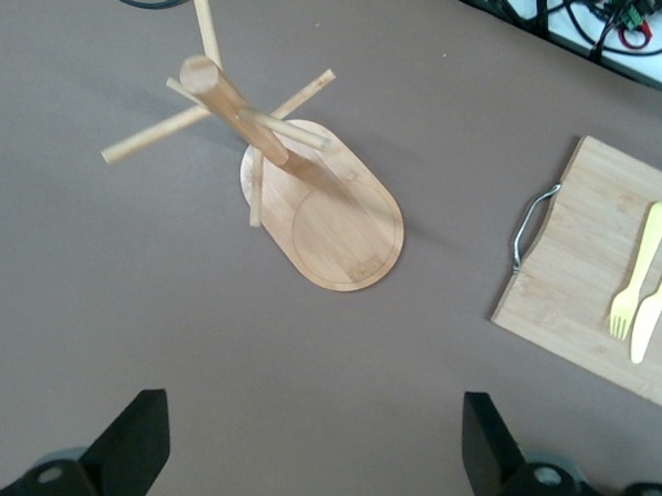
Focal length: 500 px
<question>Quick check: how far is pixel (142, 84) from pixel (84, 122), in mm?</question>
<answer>The distance is about 84mm.</answer>
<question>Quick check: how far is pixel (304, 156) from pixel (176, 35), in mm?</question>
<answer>The distance is about 218mm.</answer>
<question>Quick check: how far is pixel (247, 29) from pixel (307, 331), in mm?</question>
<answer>The distance is about 368mm.</answer>
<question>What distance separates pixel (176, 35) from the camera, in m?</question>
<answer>Looks like 0.601m.</answer>
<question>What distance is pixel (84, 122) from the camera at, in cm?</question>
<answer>Depth: 60.8cm.</answer>
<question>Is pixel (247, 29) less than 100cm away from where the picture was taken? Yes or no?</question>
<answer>Yes.</answer>
